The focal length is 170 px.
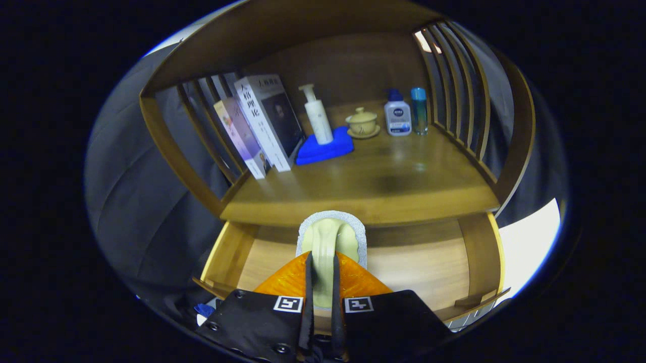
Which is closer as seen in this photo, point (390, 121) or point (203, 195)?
point (203, 195)

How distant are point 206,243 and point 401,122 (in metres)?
1.071

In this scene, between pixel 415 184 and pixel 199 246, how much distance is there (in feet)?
3.320

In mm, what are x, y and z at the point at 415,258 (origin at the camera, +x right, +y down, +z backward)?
(164, 151, -249)

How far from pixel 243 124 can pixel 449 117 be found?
1.547ft

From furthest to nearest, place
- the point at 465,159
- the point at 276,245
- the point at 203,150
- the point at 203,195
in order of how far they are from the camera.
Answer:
the point at 203,150
the point at 276,245
the point at 203,195
the point at 465,159

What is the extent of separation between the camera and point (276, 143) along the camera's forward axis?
1.080 feet

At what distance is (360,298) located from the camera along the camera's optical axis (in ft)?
0.207

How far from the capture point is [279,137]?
33.8 cm

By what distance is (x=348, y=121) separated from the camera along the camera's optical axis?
37.6cm

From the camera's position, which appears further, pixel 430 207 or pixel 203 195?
pixel 203 195

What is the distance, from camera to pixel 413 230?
297 millimetres

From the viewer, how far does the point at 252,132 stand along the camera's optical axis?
0.335m

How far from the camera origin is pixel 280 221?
0.262m

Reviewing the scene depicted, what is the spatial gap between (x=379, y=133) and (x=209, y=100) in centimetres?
45.2

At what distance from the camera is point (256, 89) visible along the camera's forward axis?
25.1 cm

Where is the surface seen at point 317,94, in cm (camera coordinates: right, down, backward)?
(-2.5, -30.1, -39.3)

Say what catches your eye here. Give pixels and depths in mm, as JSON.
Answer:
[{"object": "open wooden drawer", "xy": [228, 255], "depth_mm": 285}, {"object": "slim blue bottle", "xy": [419, 110], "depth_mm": 302}, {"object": "blue cap", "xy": [394, 96], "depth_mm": 294}, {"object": "drawer floor", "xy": [423, 269], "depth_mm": 225}, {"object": "lidded teacup", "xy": [362, 122], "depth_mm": 355}, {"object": "white pump bottle", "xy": [317, 116], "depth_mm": 353}]
